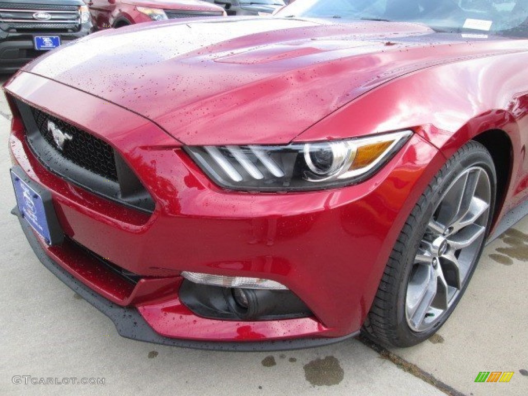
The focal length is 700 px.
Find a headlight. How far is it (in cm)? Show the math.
Position in the image: (297, 163)
Edges: (203, 170), (401, 146)
Size in pixels = √((401 − 203)² + (170 − 146)²) = 199 px
Physical size ≈ 53.1 cm
Distance = focal length × physical size / size in pixels = 700 × 53.1 / 199 = 186.8 cm
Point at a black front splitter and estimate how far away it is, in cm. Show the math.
Position in the image: (141, 326)
Edges: (14, 213), (344, 339)
Size in pixels = √((344 − 14)² + (339 − 213)²) = 353 px
Physical size ≈ 102.4 cm
Distance = focal length × physical size / size in pixels = 700 × 102.4 / 353 = 203.1 cm
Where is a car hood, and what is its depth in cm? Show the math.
Position in the image: (247, 72)
Edges: (26, 69), (510, 47)
Size in pixels = √((510 − 26)² + (69 − 47)²) = 484 px
Physical size ≈ 147.8 cm
Distance = focal length × physical size / size in pixels = 700 × 147.8 / 484 = 213.8 cm
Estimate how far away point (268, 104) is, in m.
1.910
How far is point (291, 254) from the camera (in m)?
1.849
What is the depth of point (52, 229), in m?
2.150
